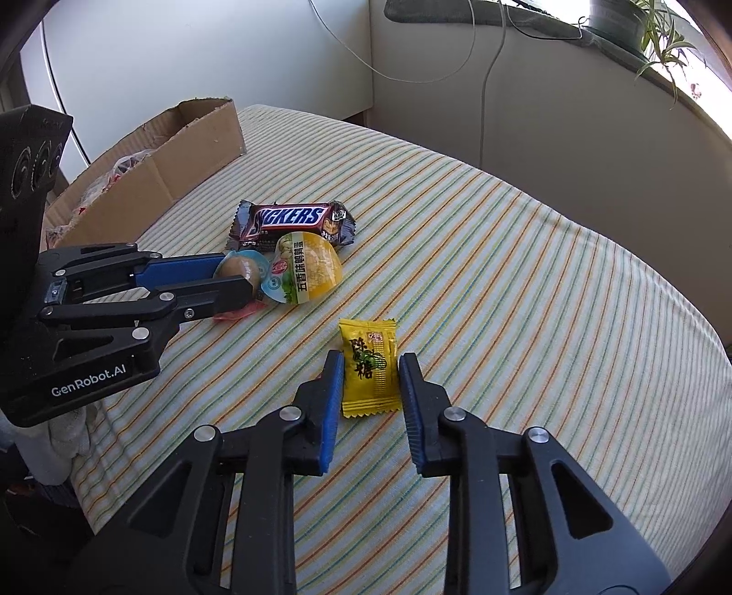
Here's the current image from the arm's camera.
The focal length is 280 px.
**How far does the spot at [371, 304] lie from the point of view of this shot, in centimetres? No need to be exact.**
15

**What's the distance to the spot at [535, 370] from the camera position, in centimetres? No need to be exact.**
12

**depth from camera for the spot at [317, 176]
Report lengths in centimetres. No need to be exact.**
21

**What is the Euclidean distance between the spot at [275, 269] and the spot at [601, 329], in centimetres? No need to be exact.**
19

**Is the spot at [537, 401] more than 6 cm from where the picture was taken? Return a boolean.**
True

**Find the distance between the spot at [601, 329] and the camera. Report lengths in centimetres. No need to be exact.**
13

